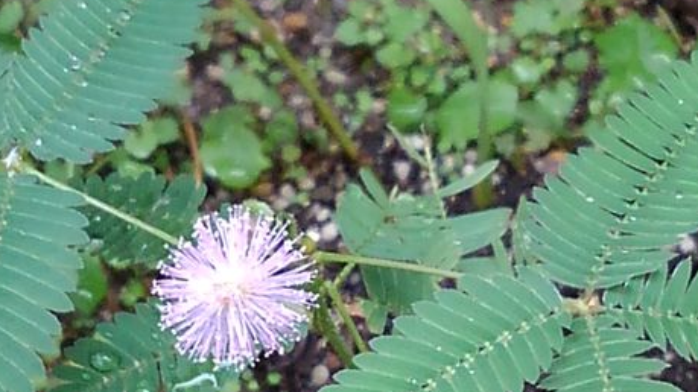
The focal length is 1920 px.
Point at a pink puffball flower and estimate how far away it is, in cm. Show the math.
Position in the image: (236, 287)
Endpoints: (183, 354), (283, 224)
Size in pixels = √((283 − 183)² + (354 − 224)²) = 164 px
Actual size ≈ 1.9 cm
Depth = focal length × actual size ÷ size in pixels = 1920 × 1.9 ÷ 164 = 22.2 cm
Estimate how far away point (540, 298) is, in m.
0.222
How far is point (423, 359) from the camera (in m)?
0.220
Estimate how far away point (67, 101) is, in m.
0.249
